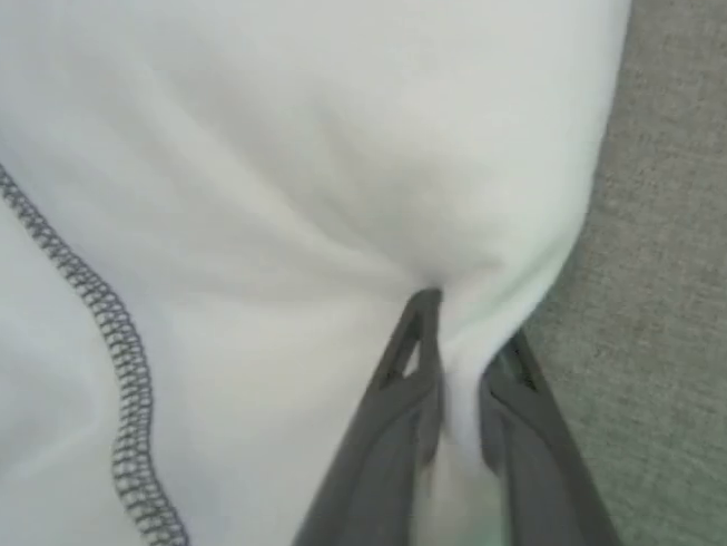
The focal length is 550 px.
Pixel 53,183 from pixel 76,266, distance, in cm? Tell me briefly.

A straight line from pixel 53,183 to pixel 76,266 would be 2.3 centimetres long.

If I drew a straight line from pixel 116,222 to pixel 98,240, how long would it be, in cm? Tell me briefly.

Pixel 116,222 and pixel 98,240 sit about 0.8 centimetres from each other.

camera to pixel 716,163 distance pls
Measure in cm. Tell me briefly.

The range from the camera to pixel 716,163 is 8.8 centimetres.

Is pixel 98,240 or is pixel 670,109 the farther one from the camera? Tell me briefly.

Comparing how far pixel 98,240 and pixel 670,109 are from the camera, the farther is pixel 98,240.

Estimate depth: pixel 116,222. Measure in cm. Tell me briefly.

Pixel 116,222 appears at a camera distance of 14.6 centimetres.

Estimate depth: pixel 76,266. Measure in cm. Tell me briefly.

The z-distance from the camera to pixel 76,266 is 15.1 centimetres.

